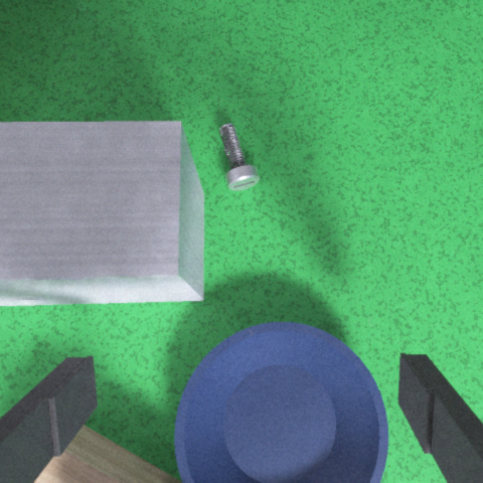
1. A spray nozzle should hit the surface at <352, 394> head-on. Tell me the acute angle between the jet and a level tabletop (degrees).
41
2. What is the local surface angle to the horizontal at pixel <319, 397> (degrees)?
0
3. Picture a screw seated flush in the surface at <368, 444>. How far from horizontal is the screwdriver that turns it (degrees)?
38
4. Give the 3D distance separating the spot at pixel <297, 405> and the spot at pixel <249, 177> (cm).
10.1
